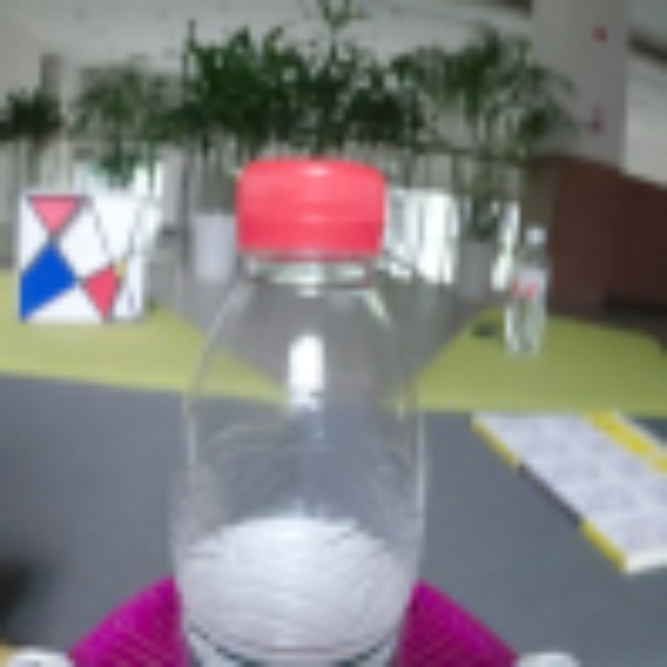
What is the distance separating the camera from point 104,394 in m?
0.637

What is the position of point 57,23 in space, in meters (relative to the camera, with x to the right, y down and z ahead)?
(-3.622, -4.205, 6.476)

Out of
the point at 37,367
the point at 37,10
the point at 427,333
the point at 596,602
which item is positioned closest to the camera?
the point at 596,602

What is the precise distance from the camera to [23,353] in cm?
70.7

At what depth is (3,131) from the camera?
5.153m

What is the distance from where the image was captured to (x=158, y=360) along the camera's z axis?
77.1 centimetres

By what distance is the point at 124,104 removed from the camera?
545.8cm

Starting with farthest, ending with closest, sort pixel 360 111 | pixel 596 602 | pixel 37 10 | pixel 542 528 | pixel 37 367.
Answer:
pixel 37 10
pixel 360 111
pixel 37 367
pixel 542 528
pixel 596 602

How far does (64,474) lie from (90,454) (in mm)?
44

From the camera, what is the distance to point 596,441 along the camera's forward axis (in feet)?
2.091

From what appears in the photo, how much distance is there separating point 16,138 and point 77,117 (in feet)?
2.236

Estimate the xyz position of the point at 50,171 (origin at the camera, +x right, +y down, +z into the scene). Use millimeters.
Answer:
(-3355, -1962, 6301)

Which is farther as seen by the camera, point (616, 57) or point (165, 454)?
point (616, 57)

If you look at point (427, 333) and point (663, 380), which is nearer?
point (663, 380)

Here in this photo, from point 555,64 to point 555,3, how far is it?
0.538m

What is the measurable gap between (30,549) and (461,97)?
3951 millimetres

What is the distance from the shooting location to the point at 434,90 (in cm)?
371.5

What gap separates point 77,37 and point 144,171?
3284mm

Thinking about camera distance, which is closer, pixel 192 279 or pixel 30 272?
pixel 30 272

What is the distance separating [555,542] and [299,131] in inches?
139.27

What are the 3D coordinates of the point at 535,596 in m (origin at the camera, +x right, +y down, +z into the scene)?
(0.145, 0.183, 0.367)

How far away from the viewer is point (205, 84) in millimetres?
3390

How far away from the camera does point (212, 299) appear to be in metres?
3.182
